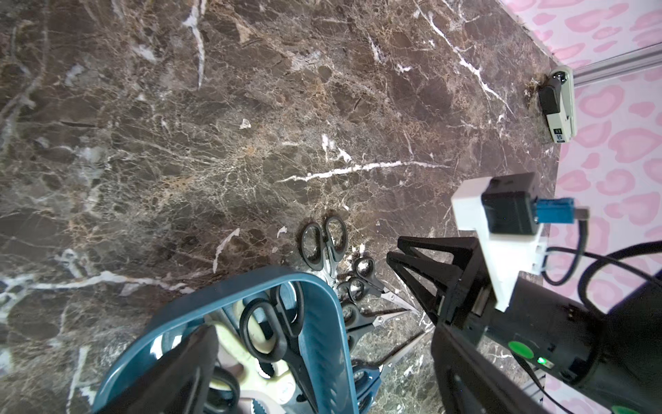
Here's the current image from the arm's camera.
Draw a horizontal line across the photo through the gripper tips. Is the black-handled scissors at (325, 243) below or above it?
above
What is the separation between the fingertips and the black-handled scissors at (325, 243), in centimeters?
approximately 16.2cm
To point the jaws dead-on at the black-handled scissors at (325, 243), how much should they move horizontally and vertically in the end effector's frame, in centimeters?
right: 0.2cm, down: 6.2cm
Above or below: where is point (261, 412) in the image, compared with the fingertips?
below
